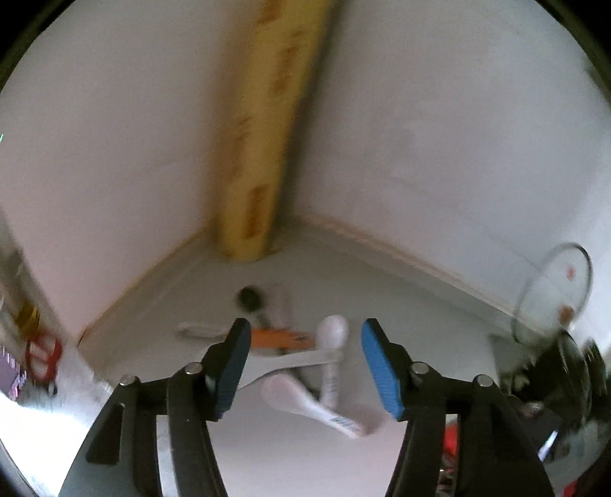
- the point at [445, 131] depth from viewpoint: 30.3 centimetres
- 3D distance between the point at [255, 123] and the point at [304, 79]: 8.7 centimetres
- the point at [370, 294] distance from lens: 41.3 centimetres
